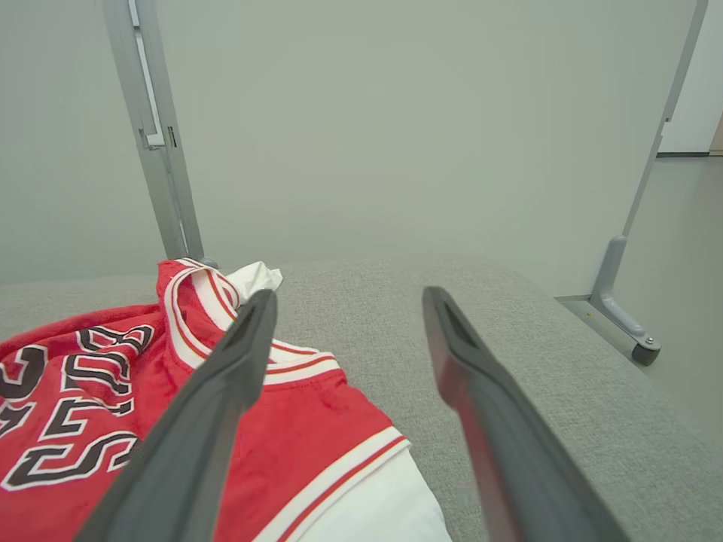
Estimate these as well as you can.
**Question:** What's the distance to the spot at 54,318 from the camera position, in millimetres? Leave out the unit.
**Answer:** 342

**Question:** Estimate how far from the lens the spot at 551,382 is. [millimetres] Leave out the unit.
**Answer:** 300

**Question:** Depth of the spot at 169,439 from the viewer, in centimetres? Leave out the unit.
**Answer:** 6.1

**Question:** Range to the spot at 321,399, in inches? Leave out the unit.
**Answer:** 10.1

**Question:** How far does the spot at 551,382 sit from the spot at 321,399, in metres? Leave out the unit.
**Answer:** 0.182

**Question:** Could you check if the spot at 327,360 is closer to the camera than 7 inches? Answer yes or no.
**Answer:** No

